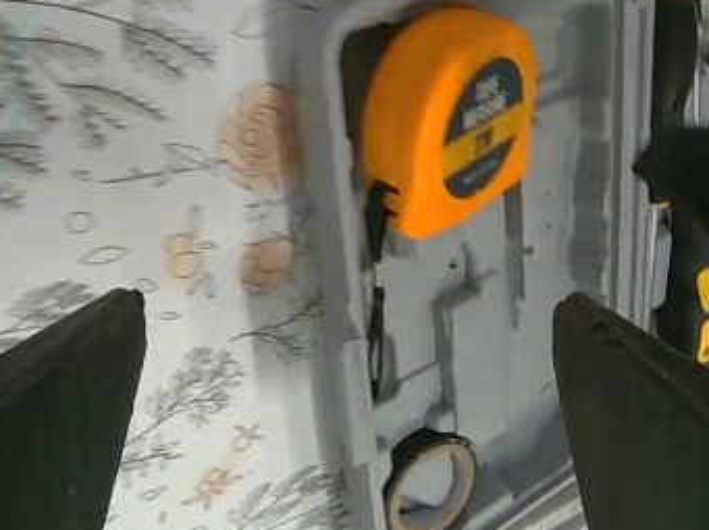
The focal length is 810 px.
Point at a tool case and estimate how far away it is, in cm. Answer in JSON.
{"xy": [468, 402], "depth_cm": 27.8}
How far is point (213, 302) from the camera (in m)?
0.23
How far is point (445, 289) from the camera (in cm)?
26.6
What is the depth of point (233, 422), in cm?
24.3
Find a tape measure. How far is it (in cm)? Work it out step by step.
Pixel: (445, 127)
Endpoints: (449, 7), (449, 227)
Size in pixels = 227 - 7 = 220 px
Real size ≈ 6.0 cm
Distance from the camera = focal length × real size / size in pixels = 810 × 6.0 / 220 = 22.1 cm
